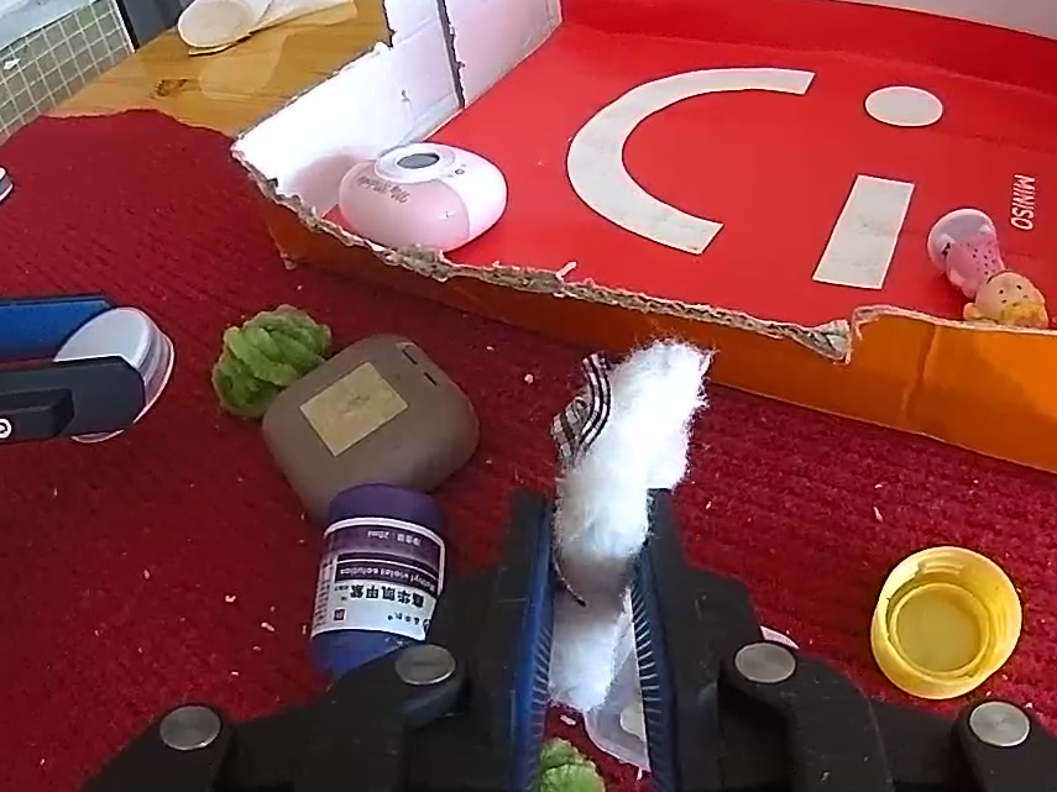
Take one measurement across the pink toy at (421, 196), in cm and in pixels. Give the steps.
Physical size ≈ 5.2 cm
Edge pixels: (340, 192), (506, 201)
Size in the image = √((506 - 340)² + (201 - 192)²) = 166 px
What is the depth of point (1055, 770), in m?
0.055
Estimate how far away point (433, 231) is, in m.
0.219
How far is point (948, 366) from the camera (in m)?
0.133
